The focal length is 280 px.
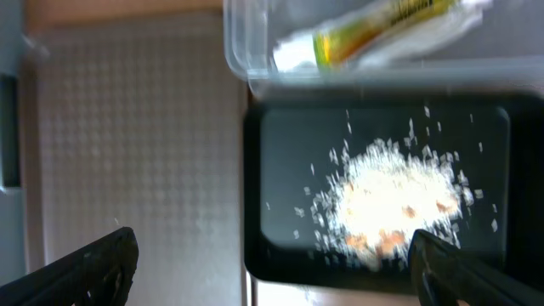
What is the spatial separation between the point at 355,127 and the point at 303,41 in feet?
0.34

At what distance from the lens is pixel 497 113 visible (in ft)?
0.87

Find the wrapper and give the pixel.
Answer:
(387, 20)

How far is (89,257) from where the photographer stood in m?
0.08

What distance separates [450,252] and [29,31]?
1.617 ft

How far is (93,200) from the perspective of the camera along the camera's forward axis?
13.79 inches

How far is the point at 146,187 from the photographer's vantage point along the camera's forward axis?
33.6 cm

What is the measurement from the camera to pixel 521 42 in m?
0.26

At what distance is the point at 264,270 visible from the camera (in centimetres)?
29.3

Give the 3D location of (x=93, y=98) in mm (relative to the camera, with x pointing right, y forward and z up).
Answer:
(-221, 343, 67)

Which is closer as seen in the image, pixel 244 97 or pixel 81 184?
pixel 244 97

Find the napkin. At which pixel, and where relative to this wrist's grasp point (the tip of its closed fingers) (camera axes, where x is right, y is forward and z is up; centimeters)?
(429, 40), offset (15.0, 16.0, 13.9)

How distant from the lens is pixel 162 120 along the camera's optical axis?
1.078 ft

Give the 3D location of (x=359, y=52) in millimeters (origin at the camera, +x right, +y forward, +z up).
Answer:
(83, 254, 92)

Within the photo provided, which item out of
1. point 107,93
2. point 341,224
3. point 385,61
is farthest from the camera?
point 107,93

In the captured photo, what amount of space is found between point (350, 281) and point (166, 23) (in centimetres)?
35.0

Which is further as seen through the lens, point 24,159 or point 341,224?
point 24,159

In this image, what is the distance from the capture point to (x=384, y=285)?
0.27 meters

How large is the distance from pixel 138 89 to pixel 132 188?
0.12 m
